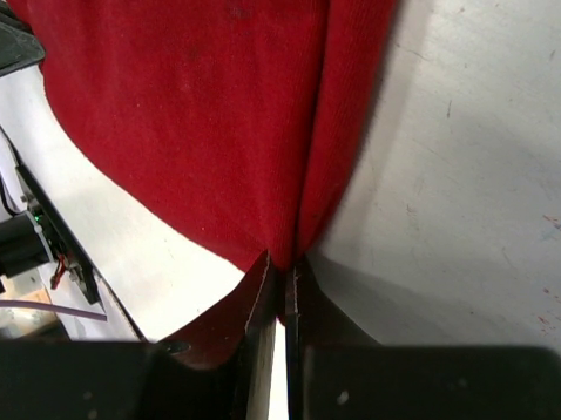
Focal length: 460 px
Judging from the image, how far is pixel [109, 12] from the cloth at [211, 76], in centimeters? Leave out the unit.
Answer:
5.9
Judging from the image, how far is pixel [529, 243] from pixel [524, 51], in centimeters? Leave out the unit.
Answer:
3.5
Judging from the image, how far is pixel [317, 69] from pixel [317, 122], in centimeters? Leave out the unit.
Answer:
1.2
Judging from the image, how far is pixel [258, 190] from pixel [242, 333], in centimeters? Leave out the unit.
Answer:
5.5
